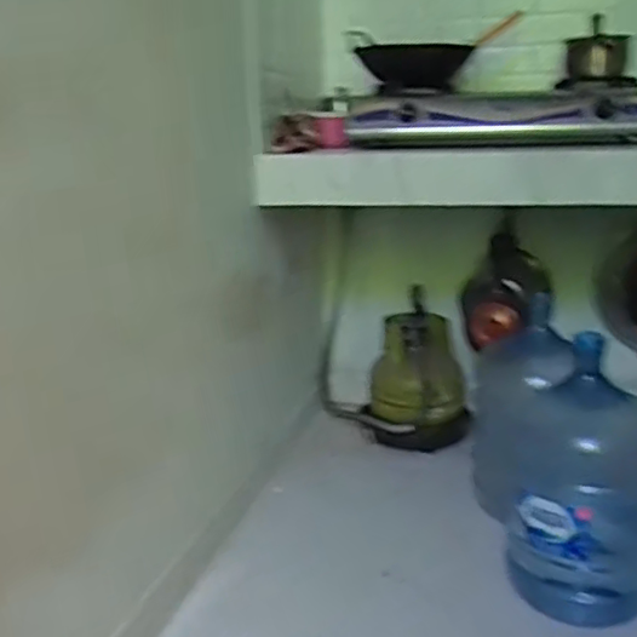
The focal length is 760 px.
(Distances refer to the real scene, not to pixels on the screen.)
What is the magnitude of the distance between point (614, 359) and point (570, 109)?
2.936ft

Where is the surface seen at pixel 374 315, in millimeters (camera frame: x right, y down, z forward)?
(156, -9, 2104)

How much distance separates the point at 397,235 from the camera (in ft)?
6.547

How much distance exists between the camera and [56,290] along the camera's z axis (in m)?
1.076

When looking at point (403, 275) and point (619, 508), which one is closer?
point (619, 508)

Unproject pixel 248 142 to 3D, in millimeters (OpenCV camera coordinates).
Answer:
(-138, -351, 1516)

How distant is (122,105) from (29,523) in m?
0.591

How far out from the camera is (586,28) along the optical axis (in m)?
1.563

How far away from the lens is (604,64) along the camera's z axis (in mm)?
1608

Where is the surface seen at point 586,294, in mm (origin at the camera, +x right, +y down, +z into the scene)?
(757, -67, 2135)

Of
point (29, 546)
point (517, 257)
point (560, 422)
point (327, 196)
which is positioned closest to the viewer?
point (29, 546)

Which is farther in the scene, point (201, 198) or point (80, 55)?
point (201, 198)

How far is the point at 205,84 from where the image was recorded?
1.286 m

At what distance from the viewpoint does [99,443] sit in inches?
43.72

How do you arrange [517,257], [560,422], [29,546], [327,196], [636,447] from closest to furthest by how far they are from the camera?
[29,546], [636,447], [560,422], [327,196], [517,257]

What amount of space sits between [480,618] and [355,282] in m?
1.059

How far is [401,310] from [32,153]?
1.161 metres

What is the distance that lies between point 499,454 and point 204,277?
28.39 inches

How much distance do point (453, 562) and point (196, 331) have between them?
2.049 feet

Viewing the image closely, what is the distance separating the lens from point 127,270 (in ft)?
3.651

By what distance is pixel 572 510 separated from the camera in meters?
1.245

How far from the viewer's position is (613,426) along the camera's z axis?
51.25 inches

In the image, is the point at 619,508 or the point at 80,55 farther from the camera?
the point at 619,508
